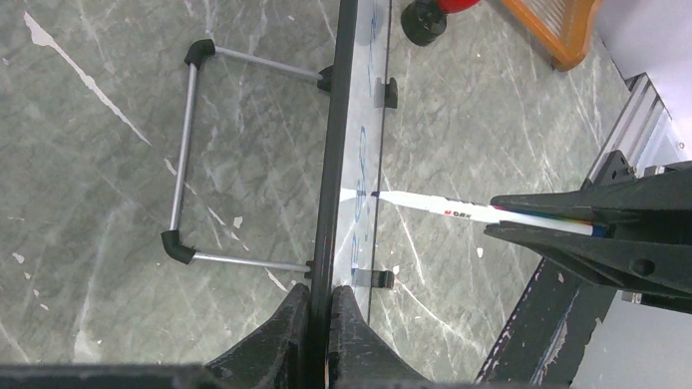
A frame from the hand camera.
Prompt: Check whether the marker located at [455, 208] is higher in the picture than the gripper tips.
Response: Yes.

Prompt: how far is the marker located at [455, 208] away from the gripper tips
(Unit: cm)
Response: 11.8 cm.

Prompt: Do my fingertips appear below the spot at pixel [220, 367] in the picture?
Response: No.

